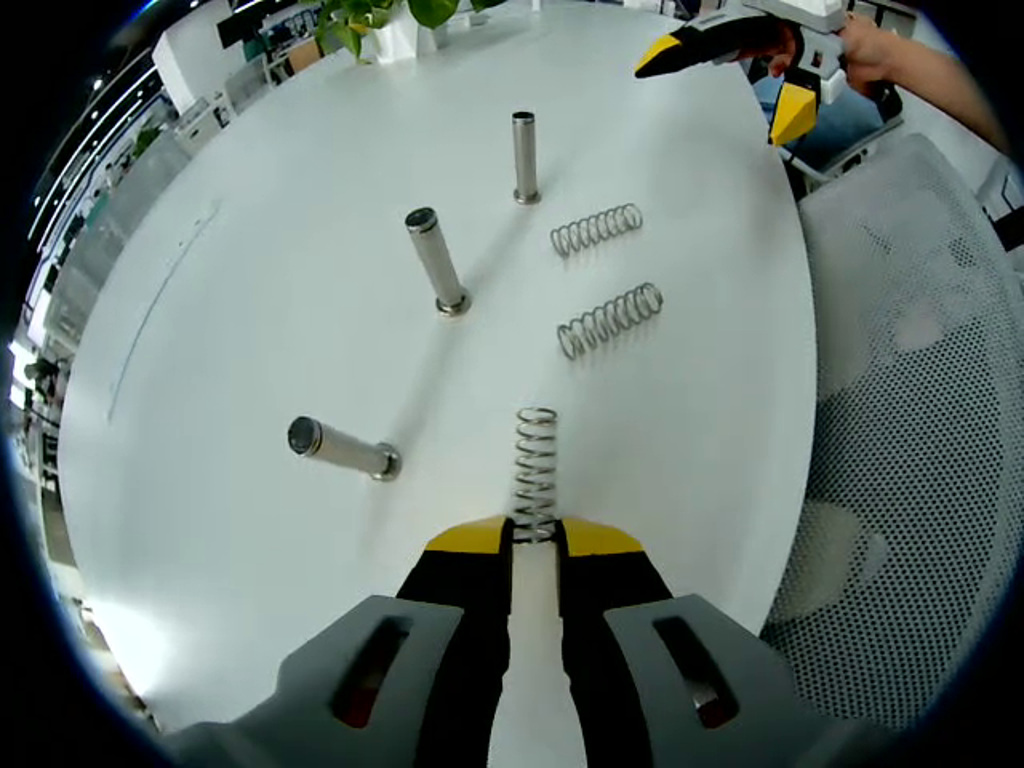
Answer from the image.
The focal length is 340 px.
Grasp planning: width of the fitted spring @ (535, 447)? about 15 millimetres
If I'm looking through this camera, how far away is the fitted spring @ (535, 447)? about 135 millimetres
